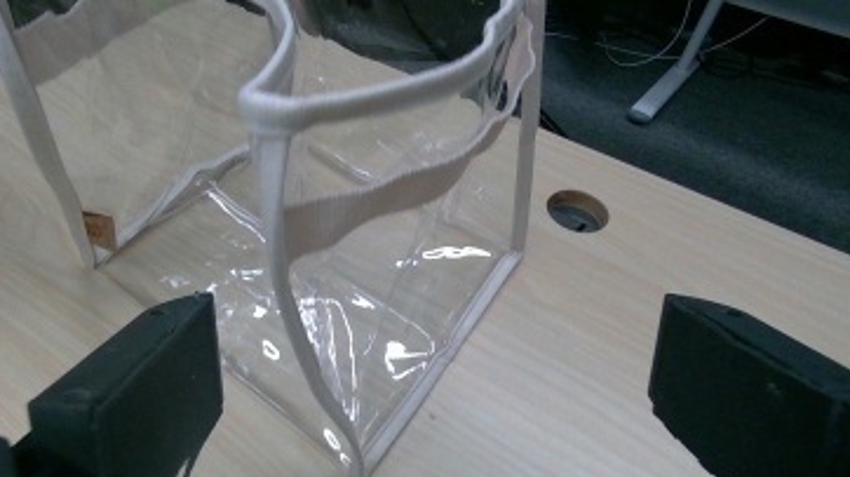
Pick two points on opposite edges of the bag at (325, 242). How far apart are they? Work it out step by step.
True size ≈ 30.6 cm
Edges: (76, 242), (522, 242)
Apparent size = 522 − 76 = 446 px
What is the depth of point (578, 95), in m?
1.675
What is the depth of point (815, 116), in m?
1.637
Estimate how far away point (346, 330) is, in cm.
33.4
